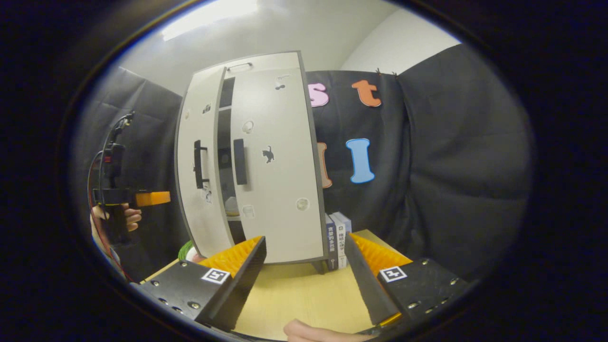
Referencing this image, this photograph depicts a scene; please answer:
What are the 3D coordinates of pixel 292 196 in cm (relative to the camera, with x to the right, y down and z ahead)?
(-3.7, 7.6, 46.2)

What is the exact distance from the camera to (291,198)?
46.2 cm

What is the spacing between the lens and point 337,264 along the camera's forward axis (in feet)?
1.95

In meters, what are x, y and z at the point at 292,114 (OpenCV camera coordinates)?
(-0.040, -0.224, 0.464)

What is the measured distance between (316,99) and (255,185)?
2.745 ft

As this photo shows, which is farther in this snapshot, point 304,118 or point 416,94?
point 416,94

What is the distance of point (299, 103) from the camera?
469 mm

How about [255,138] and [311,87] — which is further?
[311,87]

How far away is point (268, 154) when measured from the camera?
450mm

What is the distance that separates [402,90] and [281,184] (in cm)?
126.6

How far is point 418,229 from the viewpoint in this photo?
846mm

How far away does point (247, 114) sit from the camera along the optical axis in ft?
1.45

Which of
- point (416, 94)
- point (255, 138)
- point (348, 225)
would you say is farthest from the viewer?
point (416, 94)

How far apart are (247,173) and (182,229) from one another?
3.280 feet

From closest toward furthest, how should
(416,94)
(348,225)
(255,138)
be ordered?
1. (255,138)
2. (348,225)
3. (416,94)

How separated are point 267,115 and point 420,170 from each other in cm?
103.9

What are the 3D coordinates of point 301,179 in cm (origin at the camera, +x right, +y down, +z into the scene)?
(-0.8, 1.6, 46.8)

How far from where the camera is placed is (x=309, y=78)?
3.093 ft

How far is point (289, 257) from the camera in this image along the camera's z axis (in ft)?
1.53

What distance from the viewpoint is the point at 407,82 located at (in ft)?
2.59

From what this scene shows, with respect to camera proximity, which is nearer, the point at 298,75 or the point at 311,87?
the point at 298,75

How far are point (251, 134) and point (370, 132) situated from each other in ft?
2.64

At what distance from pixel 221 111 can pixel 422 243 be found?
151.9 centimetres
